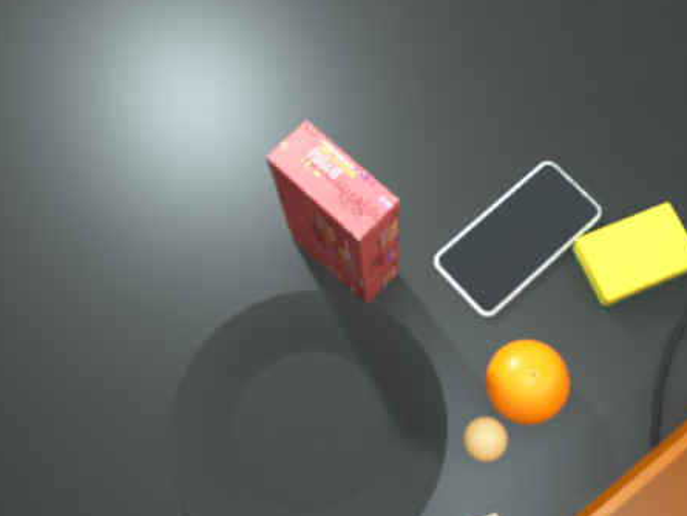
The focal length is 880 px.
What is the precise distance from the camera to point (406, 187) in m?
0.791

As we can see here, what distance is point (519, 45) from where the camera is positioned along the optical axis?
832 millimetres

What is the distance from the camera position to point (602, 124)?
801 mm

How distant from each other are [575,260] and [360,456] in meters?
0.247

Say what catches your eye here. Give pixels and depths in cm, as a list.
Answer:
- sponge (635, 255): 73.1 cm
- ball (485, 439): 68.5 cm

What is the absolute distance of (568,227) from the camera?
762 mm

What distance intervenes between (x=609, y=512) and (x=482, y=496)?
115 mm

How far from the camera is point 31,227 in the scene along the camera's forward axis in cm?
79.8

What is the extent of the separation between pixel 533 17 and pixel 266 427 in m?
0.460

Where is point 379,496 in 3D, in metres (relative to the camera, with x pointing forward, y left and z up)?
(0.701, -0.028, -0.184)

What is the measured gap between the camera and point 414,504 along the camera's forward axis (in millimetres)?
686

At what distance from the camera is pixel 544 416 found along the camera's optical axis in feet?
2.227

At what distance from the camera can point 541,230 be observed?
0.762 metres

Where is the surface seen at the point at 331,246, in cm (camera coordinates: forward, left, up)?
(68.6, 0.9, 0.9)
